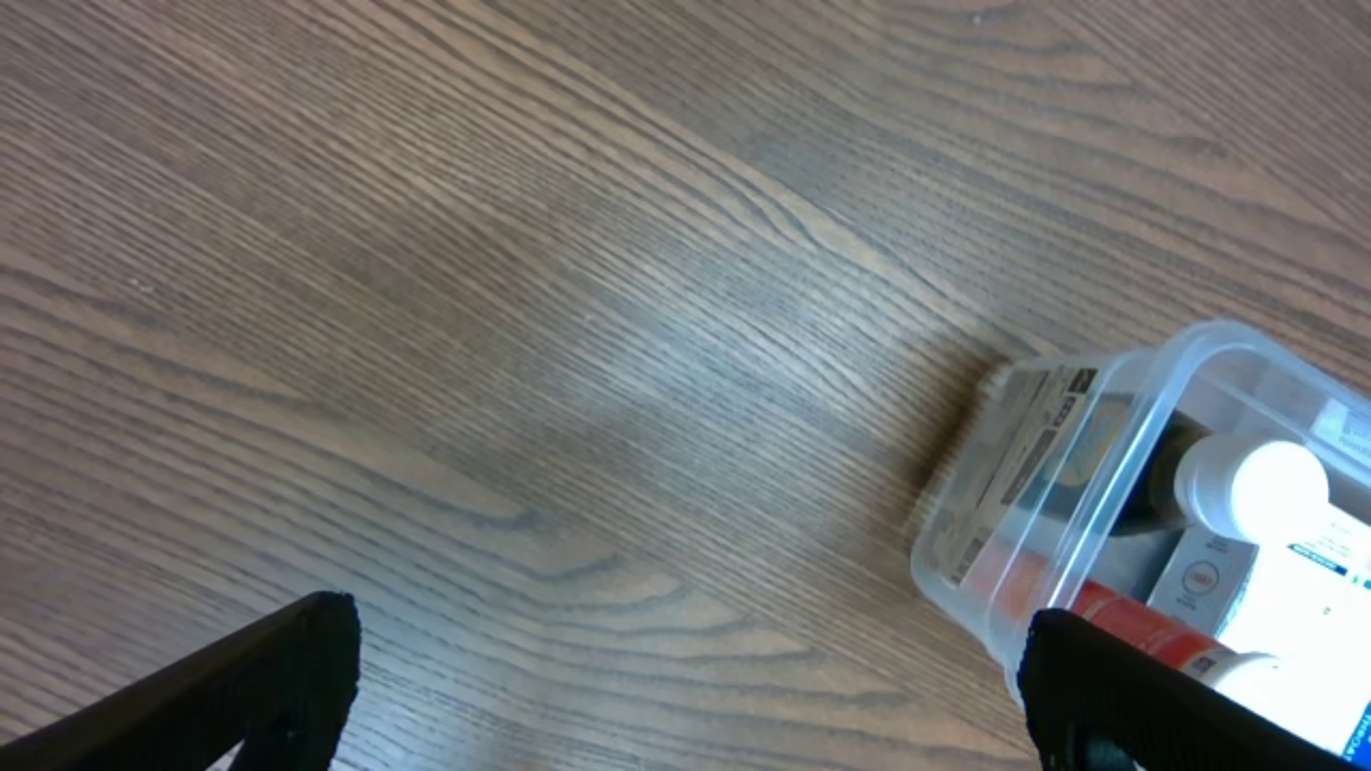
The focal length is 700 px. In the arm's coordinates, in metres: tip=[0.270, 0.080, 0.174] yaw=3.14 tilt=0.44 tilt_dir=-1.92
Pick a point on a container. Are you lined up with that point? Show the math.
Container: at (1031, 491)
Going straight down, the gripper lands at: (611, 454)
Gap right in the picture: about 0.135 m
Gap up in the picture: about -0.005 m
Picture right, in the arm's axes = (cos(yaw), sin(yaw)) = (cos(3.14), sin(3.14)) = (-1.000, 0.002)
Picture up, in the arm's axes = (-sin(yaw), cos(yaw)) = (-0.002, -1.000)
Move = gap right * picture right + gap up * picture up = 0.135 * (-1.000, 0.002) + (-0.005) * (-0.002, -1.000) = (-0.135, 0.005) m
New position = tip + move = (0.270, 0.080) + (-0.135, 0.005) = (0.135, 0.085) m
Length of the move = sqrt((-0.135)^2 + 0.005^2) = 0.135 m
Lined up (within 0.02 m)? 0.135 >= 0.02, so no
